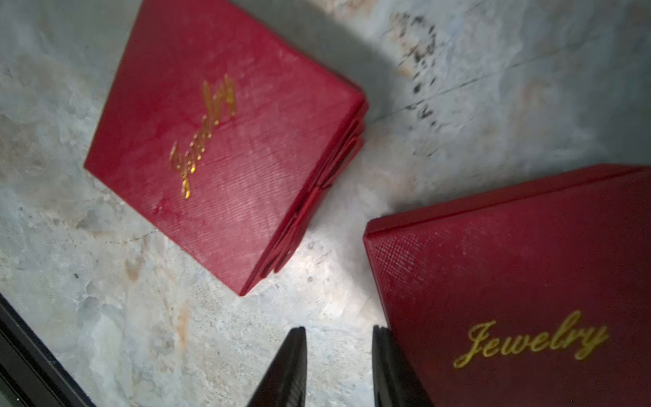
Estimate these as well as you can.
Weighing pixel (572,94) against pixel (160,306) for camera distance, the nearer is pixel (572,94).
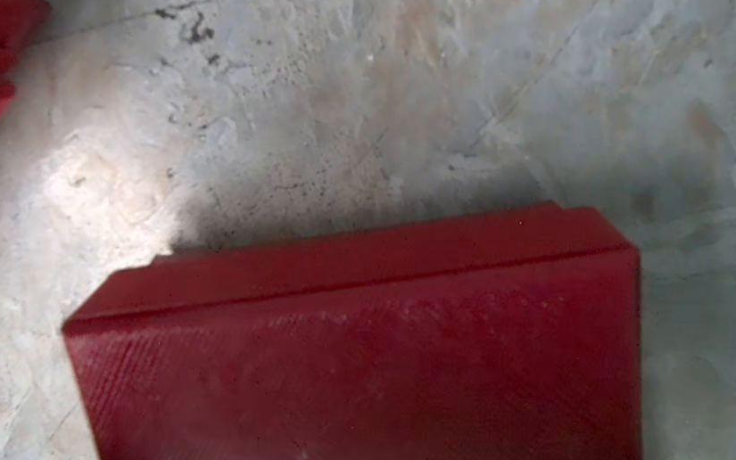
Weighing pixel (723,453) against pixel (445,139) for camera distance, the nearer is pixel (445,139).
